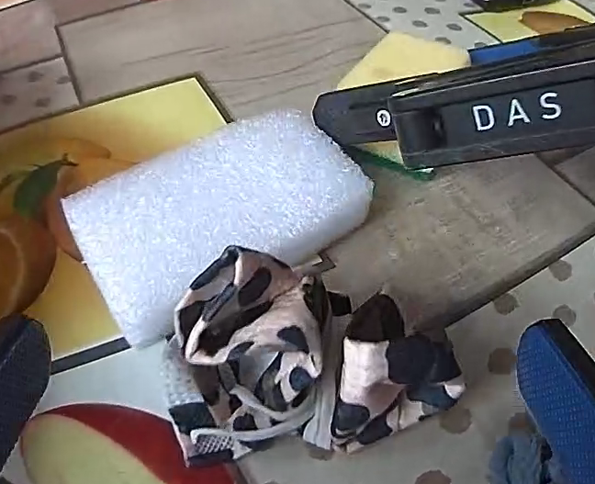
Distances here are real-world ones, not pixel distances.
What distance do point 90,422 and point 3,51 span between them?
8.44 inches

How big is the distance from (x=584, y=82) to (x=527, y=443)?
0.296 ft

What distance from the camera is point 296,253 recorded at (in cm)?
17.0

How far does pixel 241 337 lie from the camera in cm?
10.4

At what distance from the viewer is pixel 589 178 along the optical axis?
0.686ft

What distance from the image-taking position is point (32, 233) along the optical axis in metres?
0.180

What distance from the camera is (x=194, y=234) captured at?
16.0 centimetres

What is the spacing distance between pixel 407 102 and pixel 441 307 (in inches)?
2.70

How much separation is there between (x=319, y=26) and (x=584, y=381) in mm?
239

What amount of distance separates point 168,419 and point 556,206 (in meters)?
0.155

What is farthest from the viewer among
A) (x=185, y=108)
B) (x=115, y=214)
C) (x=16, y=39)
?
(x=16, y=39)

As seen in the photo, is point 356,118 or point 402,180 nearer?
point 356,118

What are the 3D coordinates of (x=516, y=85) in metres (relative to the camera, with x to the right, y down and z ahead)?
(0.050, -0.034, 0.117)

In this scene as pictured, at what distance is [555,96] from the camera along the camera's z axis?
0.113 m

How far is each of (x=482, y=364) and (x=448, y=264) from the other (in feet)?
0.124

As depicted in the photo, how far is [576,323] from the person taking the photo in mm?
164

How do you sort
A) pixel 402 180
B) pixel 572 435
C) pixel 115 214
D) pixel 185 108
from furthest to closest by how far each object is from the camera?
pixel 185 108 → pixel 402 180 → pixel 115 214 → pixel 572 435

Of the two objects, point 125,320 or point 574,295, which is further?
point 574,295

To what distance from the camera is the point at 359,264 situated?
0.588ft

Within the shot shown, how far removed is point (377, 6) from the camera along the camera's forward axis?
29.6cm

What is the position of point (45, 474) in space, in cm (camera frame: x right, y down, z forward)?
(-6.4, 6.2, 12.8)

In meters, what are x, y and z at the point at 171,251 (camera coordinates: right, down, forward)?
(-0.035, 0.003, 0.156)

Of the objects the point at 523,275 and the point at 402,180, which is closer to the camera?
the point at 523,275
